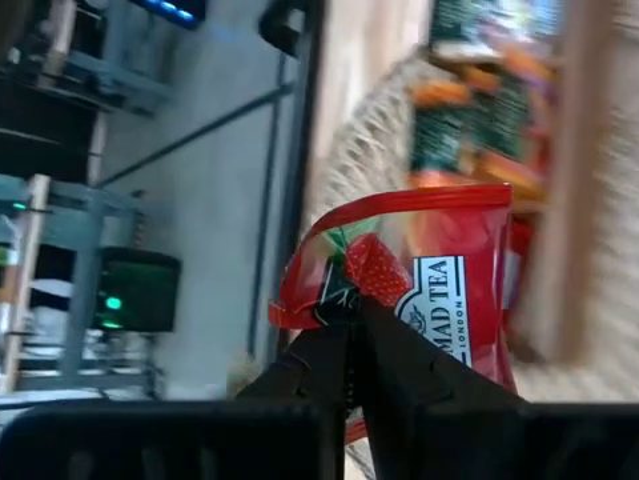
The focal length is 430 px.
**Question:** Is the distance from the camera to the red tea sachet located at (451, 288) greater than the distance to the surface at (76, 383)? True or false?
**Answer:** False

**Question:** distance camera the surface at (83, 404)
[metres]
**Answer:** Roughly 0.036 metres

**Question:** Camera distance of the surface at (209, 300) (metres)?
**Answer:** Roughly 2.312 metres

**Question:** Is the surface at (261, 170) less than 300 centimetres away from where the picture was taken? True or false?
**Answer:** True

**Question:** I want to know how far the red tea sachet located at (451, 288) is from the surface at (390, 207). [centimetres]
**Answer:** Roughly 2.5 centimetres

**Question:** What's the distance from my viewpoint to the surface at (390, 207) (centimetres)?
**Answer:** Roughly 10.7 centimetres

